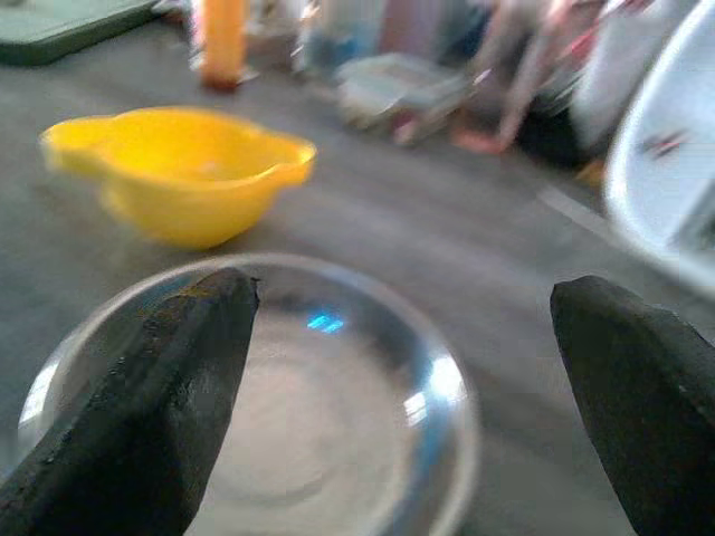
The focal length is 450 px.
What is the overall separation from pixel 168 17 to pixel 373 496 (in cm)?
72.2

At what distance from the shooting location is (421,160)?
1.493 feet

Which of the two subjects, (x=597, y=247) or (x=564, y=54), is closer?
(x=597, y=247)

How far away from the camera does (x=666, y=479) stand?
6.5 cm

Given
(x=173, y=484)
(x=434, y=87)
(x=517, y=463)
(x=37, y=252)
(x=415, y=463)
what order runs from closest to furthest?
(x=173, y=484)
(x=415, y=463)
(x=517, y=463)
(x=37, y=252)
(x=434, y=87)

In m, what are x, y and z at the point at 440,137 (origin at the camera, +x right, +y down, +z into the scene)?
(0.098, -0.142, 0.518)

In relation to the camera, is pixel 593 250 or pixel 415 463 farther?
pixel 593 250

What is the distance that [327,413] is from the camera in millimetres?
192

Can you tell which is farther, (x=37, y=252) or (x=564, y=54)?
(x=564, y=54)

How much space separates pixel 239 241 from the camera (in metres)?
0.28

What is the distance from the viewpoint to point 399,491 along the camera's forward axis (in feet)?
0.54

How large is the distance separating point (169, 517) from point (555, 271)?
0.33m

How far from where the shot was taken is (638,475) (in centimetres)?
7.1

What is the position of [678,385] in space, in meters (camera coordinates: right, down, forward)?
(0.045, 0.017, 0.062)

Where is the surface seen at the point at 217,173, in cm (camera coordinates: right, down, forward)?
(-8.9, -5.7, 29.0)

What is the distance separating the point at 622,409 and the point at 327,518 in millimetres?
119

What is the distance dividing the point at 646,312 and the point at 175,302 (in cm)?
7.9

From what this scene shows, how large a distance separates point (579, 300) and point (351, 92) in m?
0.40

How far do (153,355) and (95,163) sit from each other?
201mm

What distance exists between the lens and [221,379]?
0.265 feet

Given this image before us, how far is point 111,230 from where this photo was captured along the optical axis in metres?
0.27

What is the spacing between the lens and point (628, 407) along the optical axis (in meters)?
0.07

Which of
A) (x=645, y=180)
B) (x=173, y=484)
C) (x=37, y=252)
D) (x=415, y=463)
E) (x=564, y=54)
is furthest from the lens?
(x=564, y=54)
